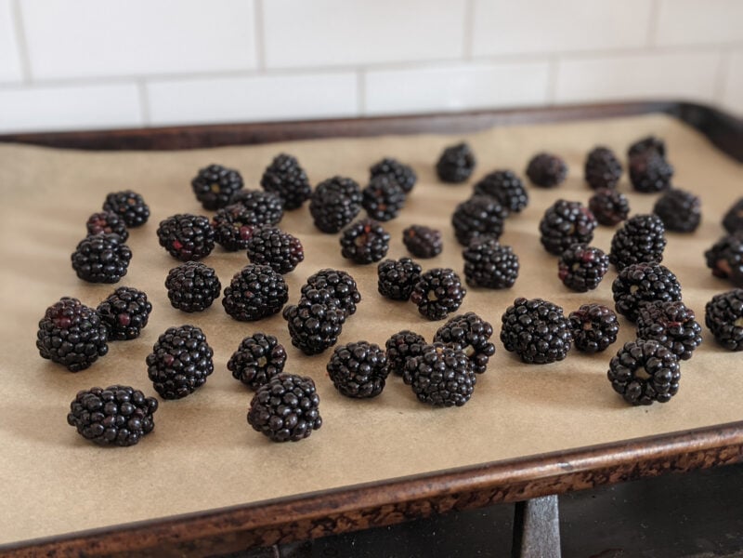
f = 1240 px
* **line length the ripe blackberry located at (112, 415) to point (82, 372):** 4.5 centimetres
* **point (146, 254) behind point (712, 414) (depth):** 9.4 centimetres
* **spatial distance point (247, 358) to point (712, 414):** 14.3 centimetres
